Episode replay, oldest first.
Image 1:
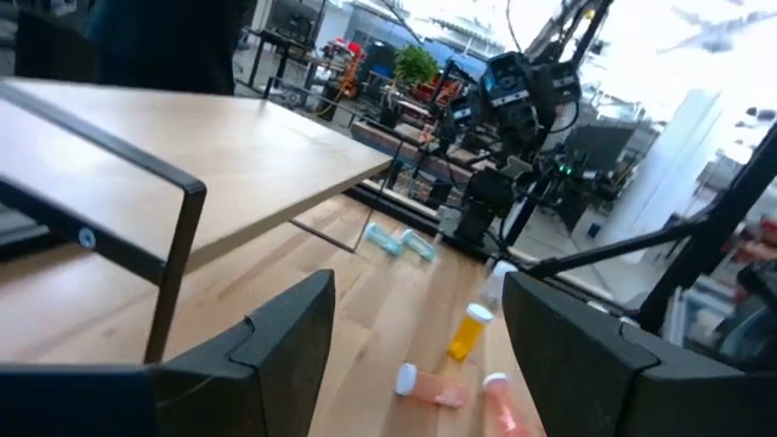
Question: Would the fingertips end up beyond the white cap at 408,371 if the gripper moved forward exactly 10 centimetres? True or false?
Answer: false

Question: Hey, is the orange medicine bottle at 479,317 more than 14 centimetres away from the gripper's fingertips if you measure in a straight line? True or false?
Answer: true

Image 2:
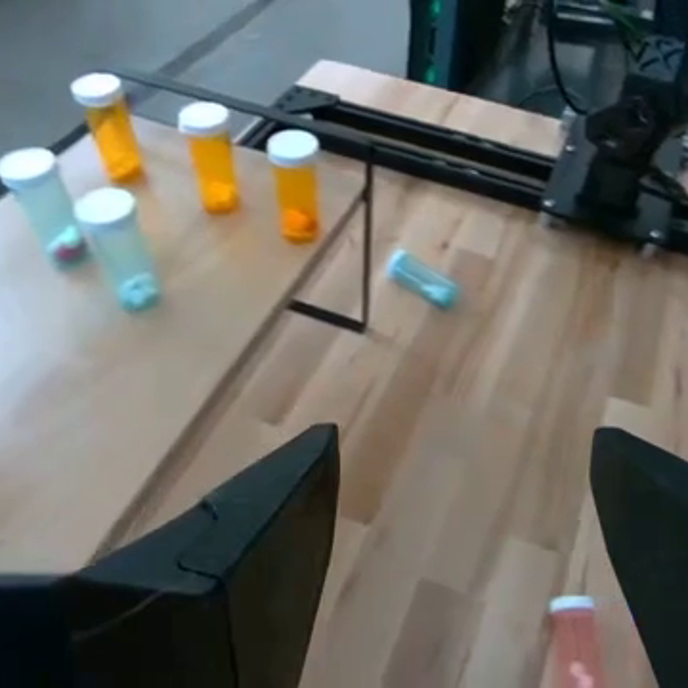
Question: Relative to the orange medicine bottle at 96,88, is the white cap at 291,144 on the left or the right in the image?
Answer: right

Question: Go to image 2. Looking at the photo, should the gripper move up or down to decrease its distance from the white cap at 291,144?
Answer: up

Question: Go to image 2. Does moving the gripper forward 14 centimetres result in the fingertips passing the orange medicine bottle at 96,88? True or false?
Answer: false

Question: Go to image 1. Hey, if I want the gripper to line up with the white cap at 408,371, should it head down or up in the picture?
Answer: down

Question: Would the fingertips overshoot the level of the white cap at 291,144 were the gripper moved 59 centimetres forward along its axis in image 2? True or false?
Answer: true

